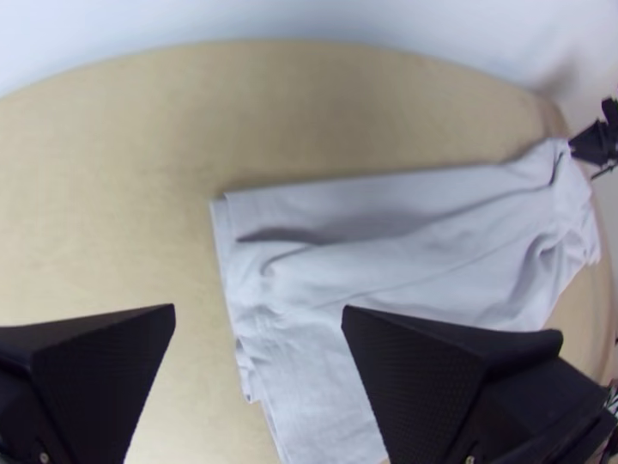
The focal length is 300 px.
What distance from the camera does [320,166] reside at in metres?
0.232

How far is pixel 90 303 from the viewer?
6.03 inches

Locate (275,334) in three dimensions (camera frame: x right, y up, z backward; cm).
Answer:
(-2.0, -6.7, -18.6)

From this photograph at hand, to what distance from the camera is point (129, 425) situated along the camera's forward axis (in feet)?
0.198

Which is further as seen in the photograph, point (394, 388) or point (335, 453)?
point (335, 453)

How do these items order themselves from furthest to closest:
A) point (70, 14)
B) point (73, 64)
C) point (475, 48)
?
point (475, 48) → point (73, 64) → point (70, 14)

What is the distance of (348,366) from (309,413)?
0.043m

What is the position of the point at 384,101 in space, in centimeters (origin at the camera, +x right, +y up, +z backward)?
(8.1, 13.2, -27.9)

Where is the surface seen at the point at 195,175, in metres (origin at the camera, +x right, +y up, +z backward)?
(-0.080, 0.041, -0.199)

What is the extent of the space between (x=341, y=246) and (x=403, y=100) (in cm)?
18.9

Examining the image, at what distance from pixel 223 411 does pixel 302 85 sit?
0.273 meters

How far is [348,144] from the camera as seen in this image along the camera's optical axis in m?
0.247

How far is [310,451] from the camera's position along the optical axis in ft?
0.555

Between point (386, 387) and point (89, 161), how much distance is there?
235 mm

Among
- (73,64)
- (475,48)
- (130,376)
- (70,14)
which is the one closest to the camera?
(130,376)

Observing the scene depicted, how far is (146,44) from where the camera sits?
8.82 inches

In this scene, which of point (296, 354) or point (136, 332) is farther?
point (296, 354)

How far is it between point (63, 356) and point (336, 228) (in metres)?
0.193

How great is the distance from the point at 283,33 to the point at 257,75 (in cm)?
9.7

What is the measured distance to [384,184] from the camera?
0.245 meters

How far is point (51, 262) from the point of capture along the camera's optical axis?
0.149m

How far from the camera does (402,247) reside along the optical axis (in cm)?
23.3
